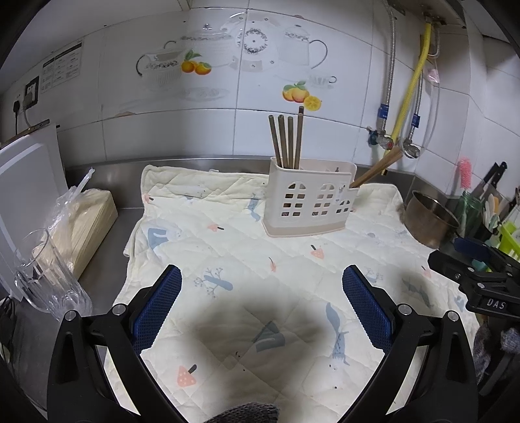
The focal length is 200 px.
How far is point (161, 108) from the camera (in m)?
0.36
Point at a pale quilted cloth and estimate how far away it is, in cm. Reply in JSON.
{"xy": [264, 319], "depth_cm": 24.1}
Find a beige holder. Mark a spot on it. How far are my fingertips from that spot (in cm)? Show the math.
Where the fingertips would meet: at (261, 262), depth: about 13.1 cm
Beige holder: at (309, 200), depth: about 36.2 cm
Forward = object depth - fingertip depth = 36.2 - 13.1 = 23.1 cm
Right of the fingertips: about 8.8 cm
Down from the fingertips: about -5.3 cm
Total distance = sqrt(forward^2 + right^2 + down^2) = sqrt(23.1^2 + 8.8^2 + (-5.3)^2) = 25.3 cm
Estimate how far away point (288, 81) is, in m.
0.38
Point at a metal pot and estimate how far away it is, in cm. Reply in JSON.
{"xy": [430, 222], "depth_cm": 37.1}
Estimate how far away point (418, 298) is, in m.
0.26
